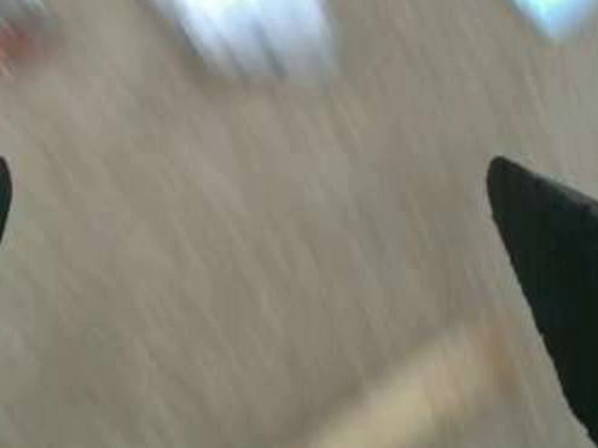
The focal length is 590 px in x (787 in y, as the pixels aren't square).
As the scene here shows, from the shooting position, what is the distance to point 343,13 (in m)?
0.420

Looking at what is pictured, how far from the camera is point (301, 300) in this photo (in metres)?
0.335

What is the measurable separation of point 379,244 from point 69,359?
0.596 ft

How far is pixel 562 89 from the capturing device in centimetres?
39.9

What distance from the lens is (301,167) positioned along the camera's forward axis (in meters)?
0.369

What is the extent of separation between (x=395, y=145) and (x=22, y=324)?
238 mm

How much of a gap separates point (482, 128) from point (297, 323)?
0.152m

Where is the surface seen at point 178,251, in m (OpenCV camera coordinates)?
(-0.071, 0.012, 0.343)

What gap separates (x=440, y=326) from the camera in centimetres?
33.3

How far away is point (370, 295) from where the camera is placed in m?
0.337

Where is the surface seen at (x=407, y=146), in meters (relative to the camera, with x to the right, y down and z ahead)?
(0.066, -0.036, 0.377)

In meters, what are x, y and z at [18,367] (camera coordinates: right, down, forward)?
(-0.155, 0.060, 0.310)

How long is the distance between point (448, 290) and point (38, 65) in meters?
0.294

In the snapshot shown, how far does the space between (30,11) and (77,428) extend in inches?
8.71

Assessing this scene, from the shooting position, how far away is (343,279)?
34.1 centimetres

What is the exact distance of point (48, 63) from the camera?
39.6 cm

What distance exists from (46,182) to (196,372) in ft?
0.454

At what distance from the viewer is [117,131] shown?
375 millimetres
